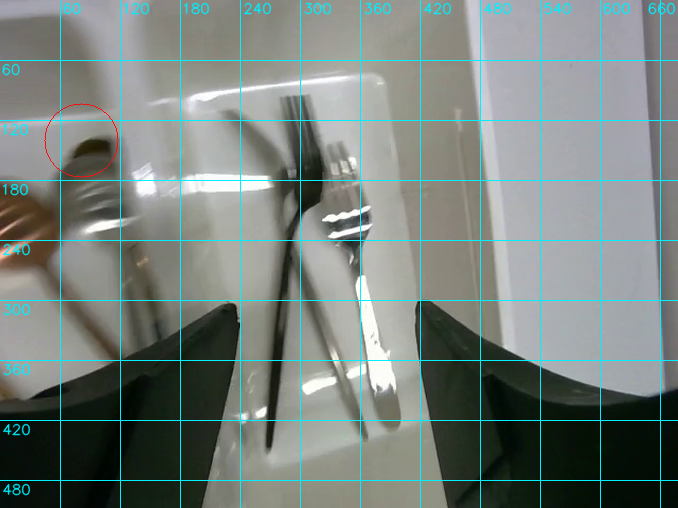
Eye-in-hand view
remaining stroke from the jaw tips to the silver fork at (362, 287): 78 mm.
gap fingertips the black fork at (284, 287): 112 mm.
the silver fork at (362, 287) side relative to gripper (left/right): Right.
